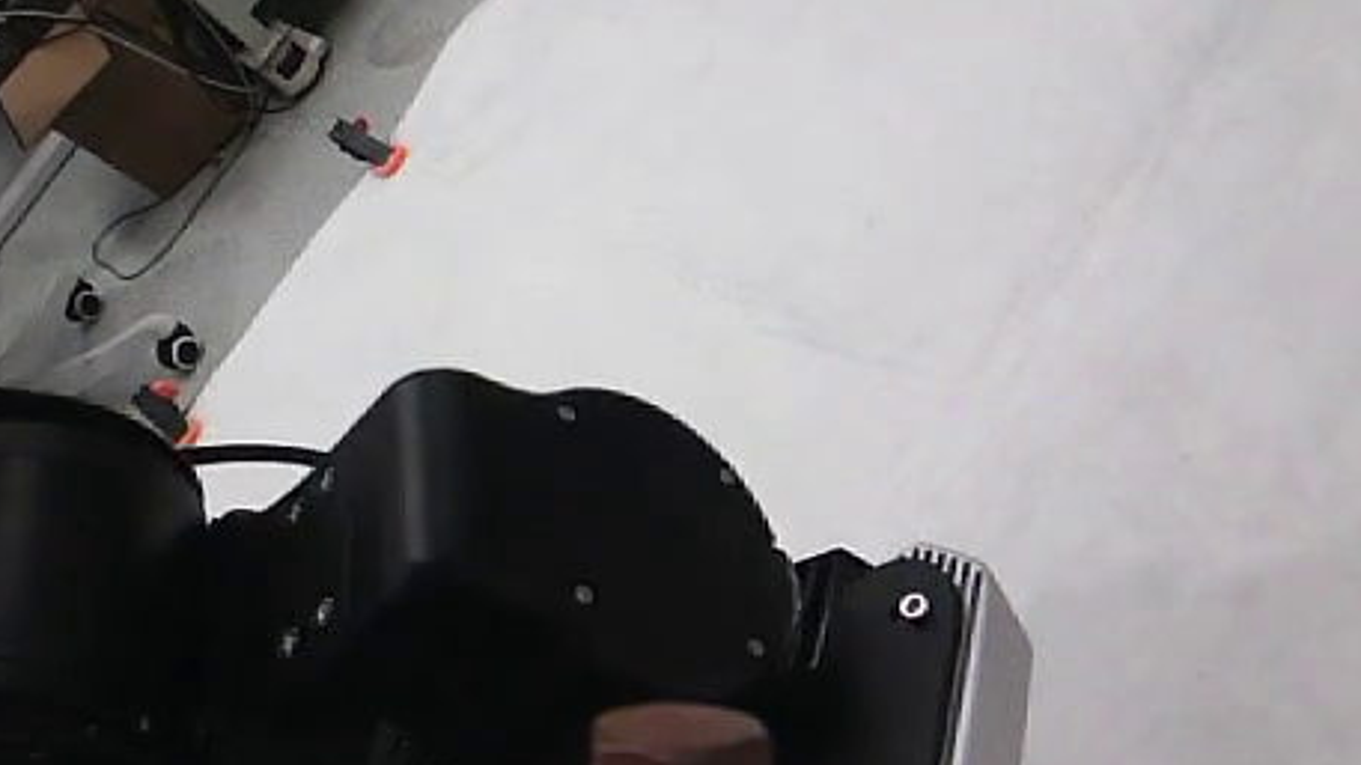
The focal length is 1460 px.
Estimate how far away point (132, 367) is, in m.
2.128
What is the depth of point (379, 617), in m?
0.198
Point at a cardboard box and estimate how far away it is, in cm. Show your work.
Position in the image: (123, 102)
Edges: (24, 145), (181, 27)
Apparent size = √((181 − 24)² + (145 − 27)²) = 196 px
Physical size ≈ 29.4 cm
Distance = focal length × physical size ÷ apparent size = 1460 × 29.4 ÷ 196 = 219.0 cm
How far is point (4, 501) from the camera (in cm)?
22.5
